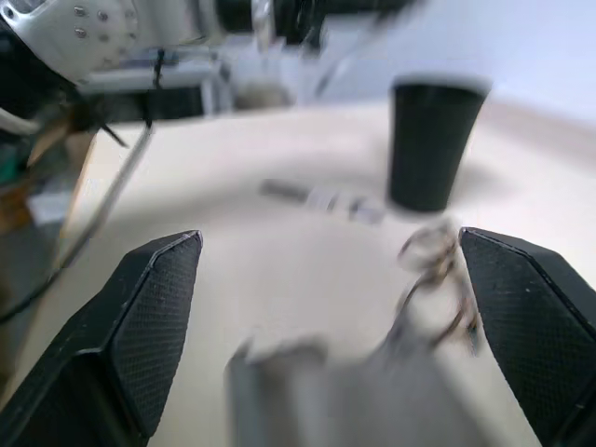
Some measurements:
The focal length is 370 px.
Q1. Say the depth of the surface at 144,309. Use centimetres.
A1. Approximately 7cm.

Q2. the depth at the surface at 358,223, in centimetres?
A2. Approximately 34cm.

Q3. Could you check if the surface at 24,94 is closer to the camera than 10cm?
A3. No.

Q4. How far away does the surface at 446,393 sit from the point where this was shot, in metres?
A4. Approximately 0.19m.

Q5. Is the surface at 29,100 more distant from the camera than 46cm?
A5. No.

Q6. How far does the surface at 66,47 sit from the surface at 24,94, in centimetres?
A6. Approximately 4cm.

